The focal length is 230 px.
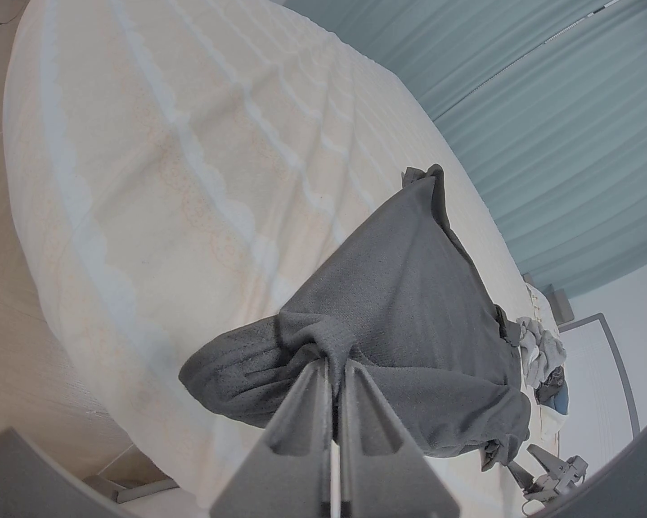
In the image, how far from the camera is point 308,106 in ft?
0.741

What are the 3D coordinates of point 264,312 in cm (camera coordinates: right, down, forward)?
(-3.1, 2.8, 12.0)

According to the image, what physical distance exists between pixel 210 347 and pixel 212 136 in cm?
13.0

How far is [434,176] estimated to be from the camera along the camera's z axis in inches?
12.30

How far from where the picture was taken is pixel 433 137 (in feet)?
2.599

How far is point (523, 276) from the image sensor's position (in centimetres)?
143.5

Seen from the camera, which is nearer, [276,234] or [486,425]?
[276,234]

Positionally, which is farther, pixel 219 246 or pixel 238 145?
pixel 238 145

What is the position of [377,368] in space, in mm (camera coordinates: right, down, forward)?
(33, 69, 137)

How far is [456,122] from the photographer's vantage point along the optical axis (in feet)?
3.924

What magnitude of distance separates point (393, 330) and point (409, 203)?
16.9 cm

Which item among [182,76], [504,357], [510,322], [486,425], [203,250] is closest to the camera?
[203,250]

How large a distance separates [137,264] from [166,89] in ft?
0.421

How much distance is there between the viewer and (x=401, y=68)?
1198 millimetres

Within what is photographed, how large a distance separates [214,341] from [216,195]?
0.080 m

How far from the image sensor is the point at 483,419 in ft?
0.738

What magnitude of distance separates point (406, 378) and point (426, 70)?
5.611 ft

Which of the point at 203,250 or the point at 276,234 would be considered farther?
the point at 276,234

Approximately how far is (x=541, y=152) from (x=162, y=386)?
179.2 centimetres

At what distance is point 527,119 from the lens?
37.12 inches

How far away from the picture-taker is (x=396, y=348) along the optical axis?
0.169 m

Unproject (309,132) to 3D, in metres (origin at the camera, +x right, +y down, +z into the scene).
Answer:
(-0.014, -0.122, 0.206)

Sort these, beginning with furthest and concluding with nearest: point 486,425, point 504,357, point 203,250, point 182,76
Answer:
point 504,357, point 486,425, point 182,76, point 203,250
